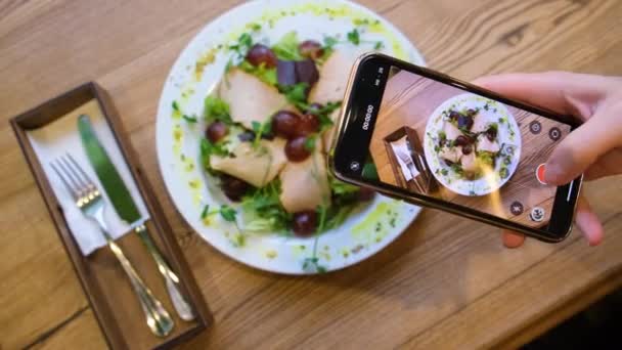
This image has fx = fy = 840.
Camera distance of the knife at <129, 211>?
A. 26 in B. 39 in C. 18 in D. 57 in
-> A
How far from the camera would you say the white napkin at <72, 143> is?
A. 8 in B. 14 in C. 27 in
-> C
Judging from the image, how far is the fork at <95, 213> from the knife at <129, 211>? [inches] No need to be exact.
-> 1 in.
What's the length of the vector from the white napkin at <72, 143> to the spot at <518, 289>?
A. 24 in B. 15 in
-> B
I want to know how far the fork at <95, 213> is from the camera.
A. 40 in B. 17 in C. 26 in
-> C
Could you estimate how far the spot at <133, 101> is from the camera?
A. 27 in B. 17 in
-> A
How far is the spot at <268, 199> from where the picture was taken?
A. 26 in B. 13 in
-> A
